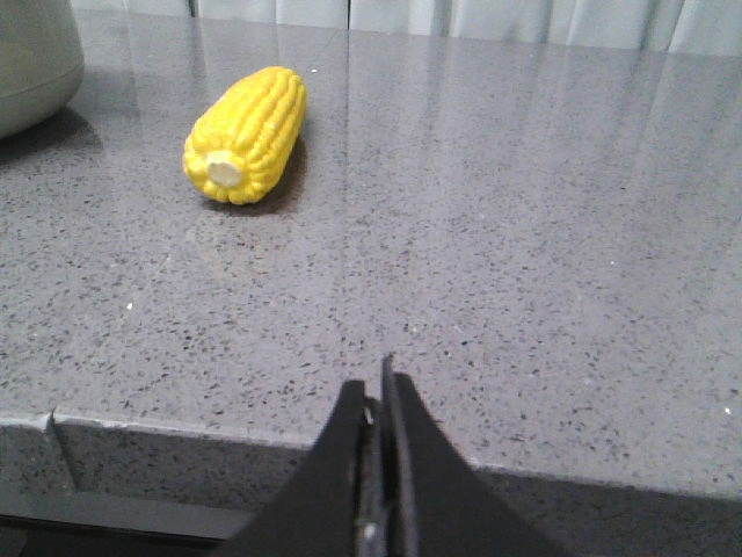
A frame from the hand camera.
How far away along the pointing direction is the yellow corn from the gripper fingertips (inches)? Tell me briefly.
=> 7.3 inches ahead.
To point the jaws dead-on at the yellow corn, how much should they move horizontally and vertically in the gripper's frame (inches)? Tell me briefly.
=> Approximately 2.6 inches left and 1.1 inches up.
